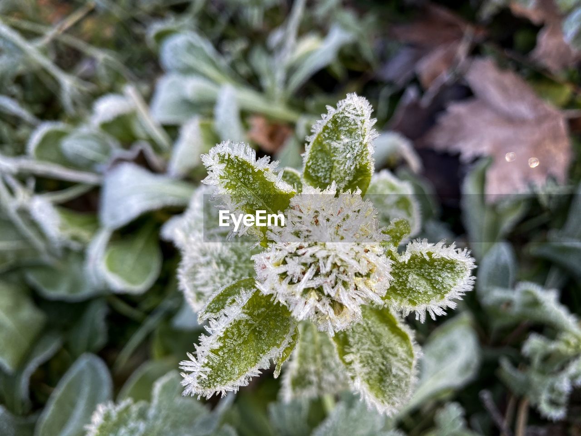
Q: how wide the green leaf seen at column 207, row 250 is in centimetres? Digits only.
A: 2.3
Q: The leaf with frost edge seen at column 215, row 344 less wide than 3 centimetres? (yes/no)
A: yes
Q: Can the hand, opened 8 centimetres, get around the fallen leaf seen at column 504, row 131? (yes/no)
A: yes
